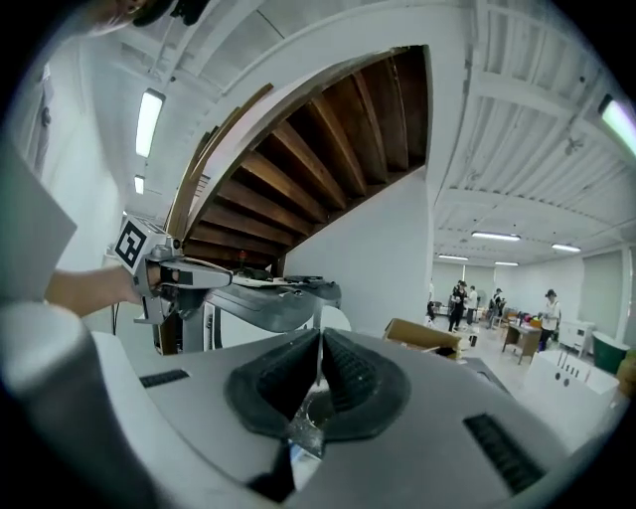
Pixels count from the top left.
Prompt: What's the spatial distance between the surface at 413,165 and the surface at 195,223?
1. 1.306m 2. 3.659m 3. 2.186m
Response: 3. 2.186m

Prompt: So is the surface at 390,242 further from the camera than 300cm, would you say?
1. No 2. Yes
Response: 1. No

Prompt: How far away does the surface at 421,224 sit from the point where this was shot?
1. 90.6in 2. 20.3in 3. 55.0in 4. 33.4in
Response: 3. 55.0in

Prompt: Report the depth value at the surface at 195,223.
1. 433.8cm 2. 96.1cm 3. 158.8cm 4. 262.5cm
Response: 2. 96.1cm

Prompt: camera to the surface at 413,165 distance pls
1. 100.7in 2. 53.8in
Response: 2. 53.8in

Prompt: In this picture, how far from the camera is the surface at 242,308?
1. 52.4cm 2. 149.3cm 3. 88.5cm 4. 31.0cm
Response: 1. 52.4cm

